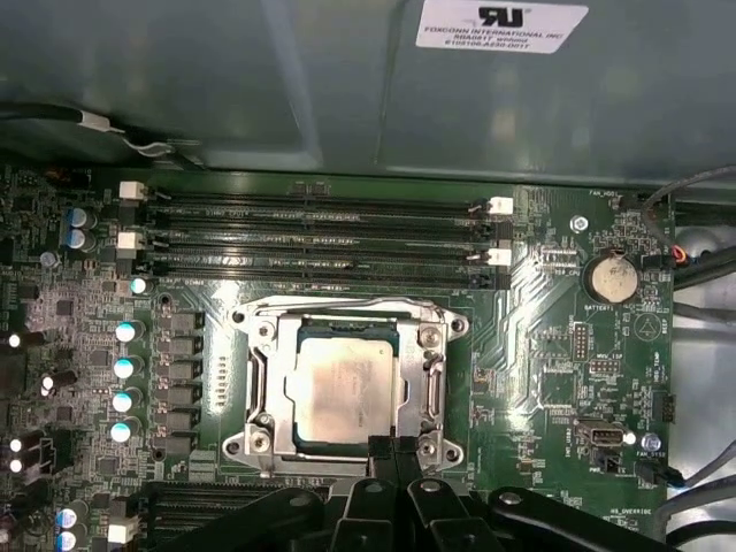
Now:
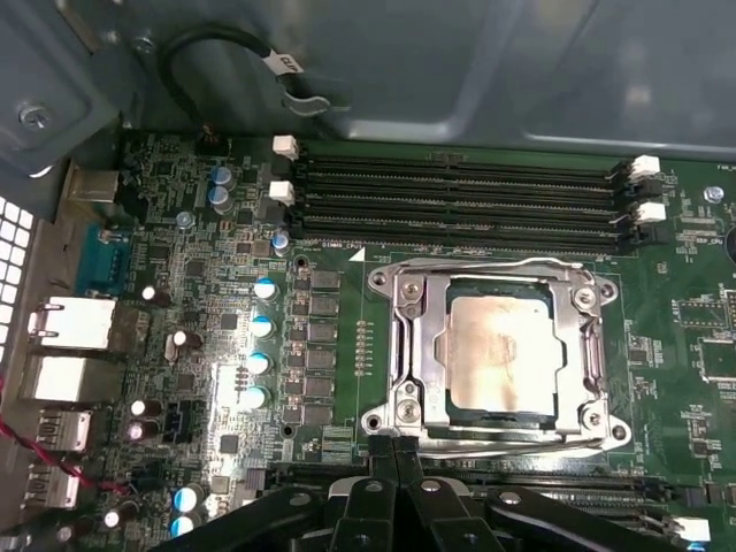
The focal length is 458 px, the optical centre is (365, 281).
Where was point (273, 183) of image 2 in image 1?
[120, 234]
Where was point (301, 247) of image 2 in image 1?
[165, 285]
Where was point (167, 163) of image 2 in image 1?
[27, 198]
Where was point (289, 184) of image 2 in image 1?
[136, 235]
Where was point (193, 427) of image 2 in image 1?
[74, 452]
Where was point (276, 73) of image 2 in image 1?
[101, 130]
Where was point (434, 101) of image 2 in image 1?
[280, 142]
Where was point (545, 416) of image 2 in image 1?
hidden
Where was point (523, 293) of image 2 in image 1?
[375, 330]
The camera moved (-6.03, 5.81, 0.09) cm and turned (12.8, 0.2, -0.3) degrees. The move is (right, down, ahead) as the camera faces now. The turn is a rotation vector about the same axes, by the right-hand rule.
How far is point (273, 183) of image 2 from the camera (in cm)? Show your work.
Same point in image 1: (120, 234)
Lens distortion: small
Without the rotation = (120, 234) rotated by (-12.8, -0.2, 0.3) degrees = (117, 335)
Parallax in x = 117 - 273 = -156 px
Pixels from centre = 117 - 365 = -248 px
Depth = (focal length * move right - pixels from centre * move ahead) / parallax = (458 * (-6.03) - (-248) * 0.09) / (-156) = (-2761.74 - (-22.32)) / (-156) = -2739.42 / (-156) = 17.6 cm
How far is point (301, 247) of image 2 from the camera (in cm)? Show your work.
Same point in image 1: (165, 285)
Lens distortion: small
Without the rotation = (165, 285) rotated by (-12.8, -0.2, 0.3) degrees = (157, 388)
Parallax in x = 157 - 301 = -144 px
Pixels from centre = 157 - 365 = -208 px
Depth = (focal length * move right - pixels from centre * move ahead) / parallax = (458 * (-6.03) - (-208) * 0.09) / (-144) = (-2761.74 - (-18.72)) / (-144) = -2743.02 / (-144) = 19.0 cm
